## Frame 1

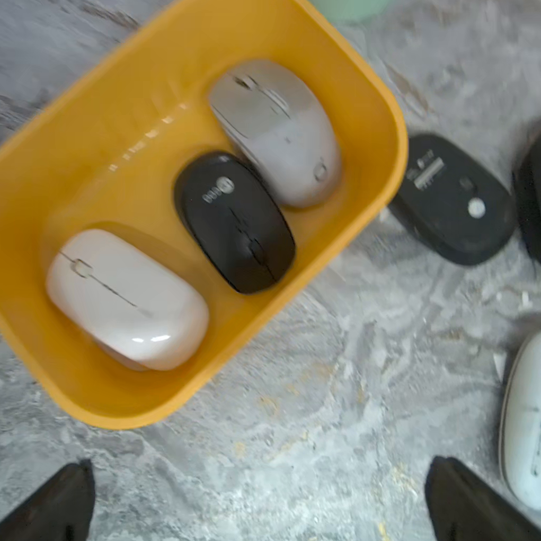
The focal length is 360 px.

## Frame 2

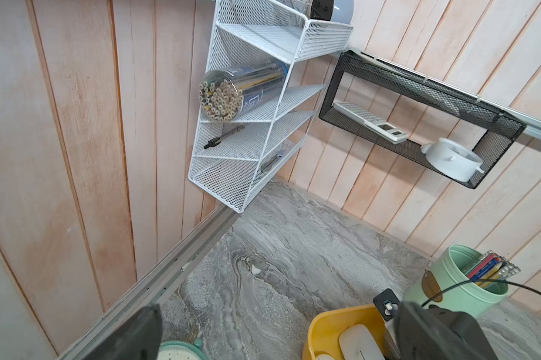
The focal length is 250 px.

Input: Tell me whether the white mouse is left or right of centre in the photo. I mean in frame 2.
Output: right
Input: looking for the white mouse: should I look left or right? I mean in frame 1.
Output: left
